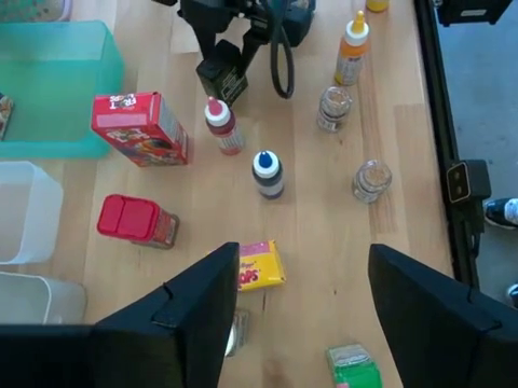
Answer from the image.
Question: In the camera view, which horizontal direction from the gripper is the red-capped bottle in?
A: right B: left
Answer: B

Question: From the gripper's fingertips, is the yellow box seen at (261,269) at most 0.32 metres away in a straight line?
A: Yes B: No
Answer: A

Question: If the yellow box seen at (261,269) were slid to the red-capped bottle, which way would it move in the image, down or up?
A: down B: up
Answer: B

